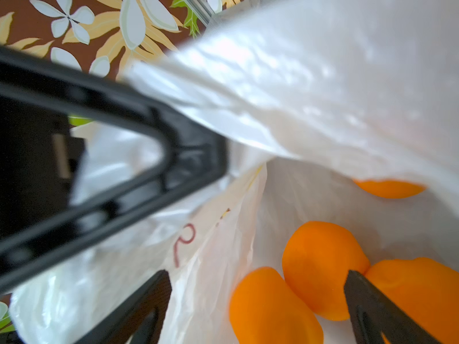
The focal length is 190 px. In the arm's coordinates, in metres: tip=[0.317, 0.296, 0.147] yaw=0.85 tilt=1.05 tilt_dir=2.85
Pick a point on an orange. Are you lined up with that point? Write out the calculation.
Orange: at (323, 252)
Spot straight below the gripper: (317, 277)
Gap right in the picture ≈ 0.007 m
Gap up in the picture ≈ 0.017 m
Picture right, in the arm's axes = (cos(yaw), sin(yaw)) = (cos(0.85), sin(0.85)) = (0.660, 0.751)
Picture up, in the arm's axes = (-sin(yaw), cos(yaw)) = (-0.751, 0.660)
Move = gap right · picture right + gap up · picture up = 0.007 · (0.660, 0.751) + 0.017 · (-0.751, 0.660) = (-0.008, 0.016) m
New position = tip + move = (0.317, 0.296) + (-0.008, 0.016) = (0.309, 0.312) m
Length of the move = √((-0.008)² + 0.016²) = 0.018 m
Lined up (within 0.02 m)? 0.018 < 0.02, so yes
